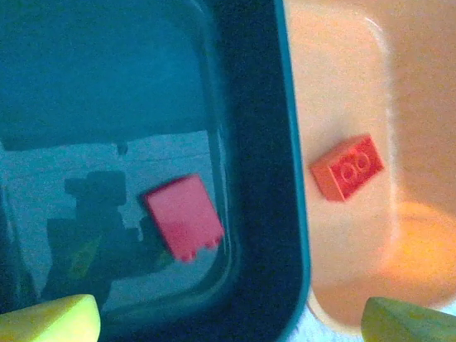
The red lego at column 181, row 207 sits 17.6 cm from the camera.
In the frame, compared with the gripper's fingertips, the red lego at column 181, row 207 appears higher.
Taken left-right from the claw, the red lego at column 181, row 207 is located 2.7 cm left.
